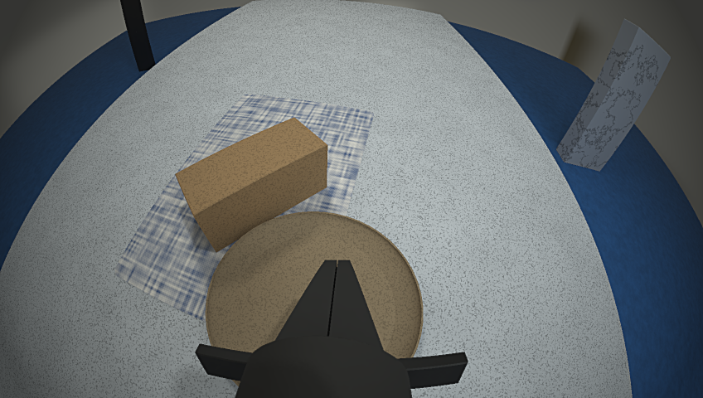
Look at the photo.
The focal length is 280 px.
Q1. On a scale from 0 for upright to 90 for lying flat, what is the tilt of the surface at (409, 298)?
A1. 64 degrees.

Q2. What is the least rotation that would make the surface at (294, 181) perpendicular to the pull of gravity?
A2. 90 degrees.

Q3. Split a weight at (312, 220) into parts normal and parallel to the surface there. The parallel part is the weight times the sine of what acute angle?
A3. 29 degrees.

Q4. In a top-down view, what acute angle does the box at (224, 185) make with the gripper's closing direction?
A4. 41 degrees.

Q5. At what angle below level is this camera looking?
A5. 51 degrees.

